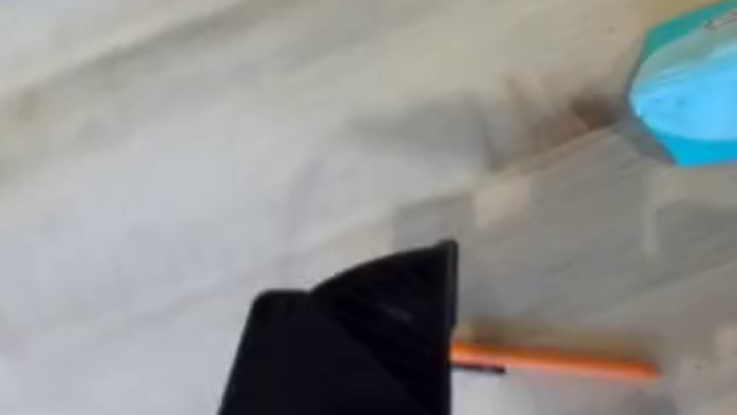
- How far away does the spot at (127, 206) sit from the point where this was shot?
- ~431 millimetres
- What's the distance from my viewpoint to the spot at (631, 194)?
- ~383 millimetres
- The spot at (631, 194) and the spot at (123, 226): distance?
- ~282 millimetres
- Straight-line distance, the spot at (148, 343) to the spot at (170, 393)?
- ~31 millimetres
- Estimate how far from the lens the spot at (123, 226) is.
- ~432 millimetres
- what depth is the spot at (570, 359) at
- ~388 millimetres
- Checking: how far is the spot at (79, 289) from my camera right now?
- ~437 millimetres
